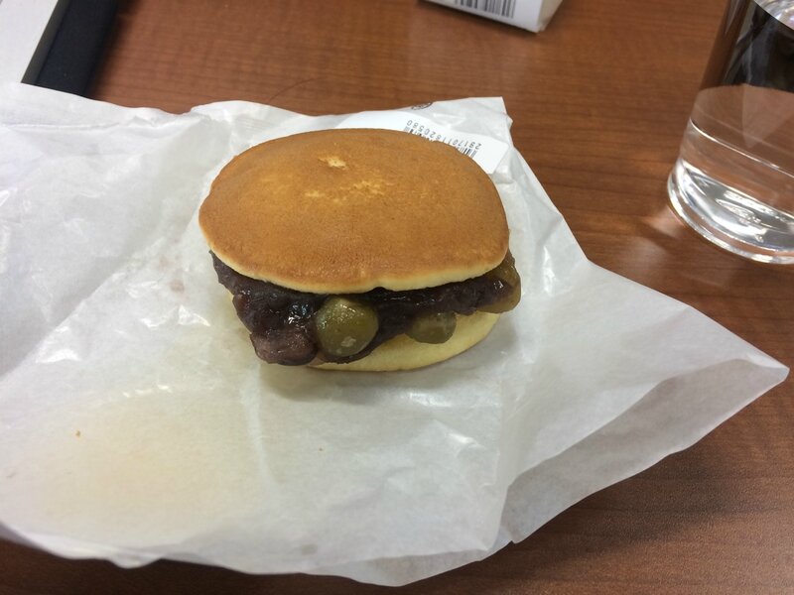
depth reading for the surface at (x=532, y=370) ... 283 millimetres
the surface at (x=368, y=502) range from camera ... 244 millimetres
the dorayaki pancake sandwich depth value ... 259 millimetres
